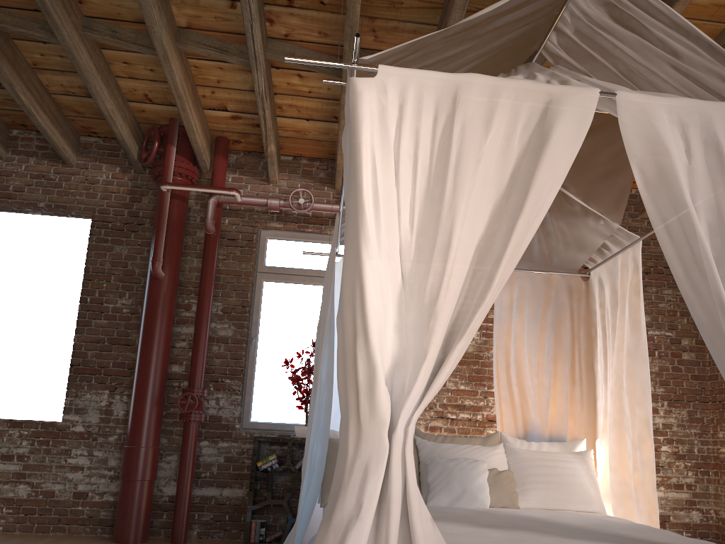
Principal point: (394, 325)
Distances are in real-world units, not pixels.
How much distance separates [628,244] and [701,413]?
2.67 m

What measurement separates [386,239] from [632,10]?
139 centimetres

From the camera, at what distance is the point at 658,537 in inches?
109

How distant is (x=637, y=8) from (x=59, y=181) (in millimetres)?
4904

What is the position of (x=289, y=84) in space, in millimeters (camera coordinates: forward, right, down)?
(4655, -781, -1799)

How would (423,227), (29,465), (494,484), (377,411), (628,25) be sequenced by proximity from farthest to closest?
(29,465)
(494,484)
(628,25)
(423,227)
(377,411)

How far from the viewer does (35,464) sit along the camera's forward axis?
16.5ft

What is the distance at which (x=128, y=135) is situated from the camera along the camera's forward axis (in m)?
5.04

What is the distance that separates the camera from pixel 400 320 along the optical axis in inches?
80.2

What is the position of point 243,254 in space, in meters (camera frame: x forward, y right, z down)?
(5.51, -1.32, -0.63)

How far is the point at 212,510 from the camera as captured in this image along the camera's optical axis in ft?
16.8

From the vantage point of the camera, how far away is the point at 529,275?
14.5 feet

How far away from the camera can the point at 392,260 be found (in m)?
2.04

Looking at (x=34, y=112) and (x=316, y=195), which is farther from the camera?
(x=316, y=195)

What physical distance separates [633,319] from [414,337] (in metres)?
2.22

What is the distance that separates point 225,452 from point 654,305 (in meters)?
4.10

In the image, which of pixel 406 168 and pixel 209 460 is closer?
pixel 406 168

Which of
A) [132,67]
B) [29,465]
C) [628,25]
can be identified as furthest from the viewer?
[29,465]

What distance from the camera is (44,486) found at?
499cm

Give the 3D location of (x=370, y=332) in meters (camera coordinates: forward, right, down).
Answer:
(1.90, -0.07, 0.02)

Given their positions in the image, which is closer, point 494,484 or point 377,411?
point 377,411

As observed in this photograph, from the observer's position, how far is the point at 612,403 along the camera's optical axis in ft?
12.6

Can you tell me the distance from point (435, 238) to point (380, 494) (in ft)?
2.73
